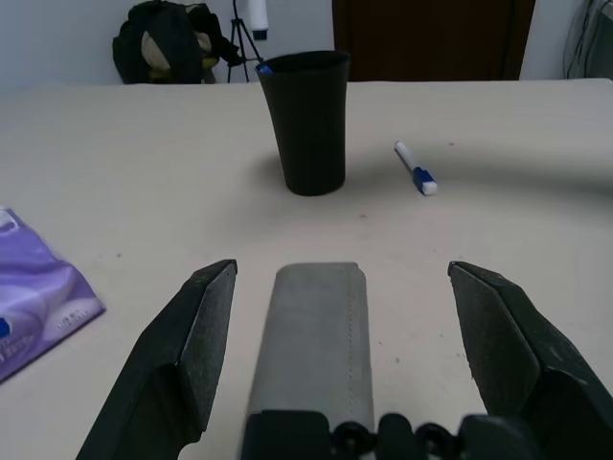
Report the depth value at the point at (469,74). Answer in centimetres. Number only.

215.6

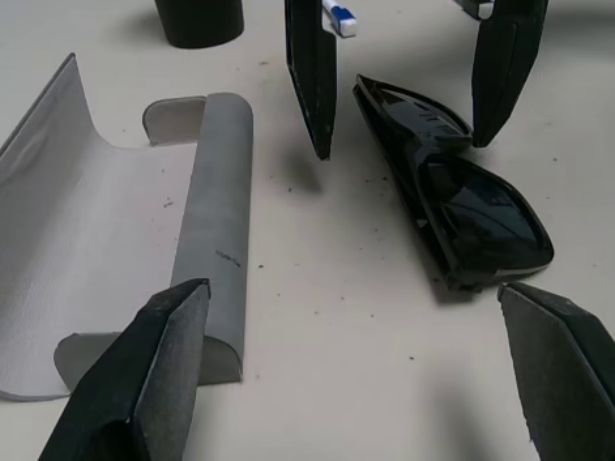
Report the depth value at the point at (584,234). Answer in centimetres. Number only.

20.4

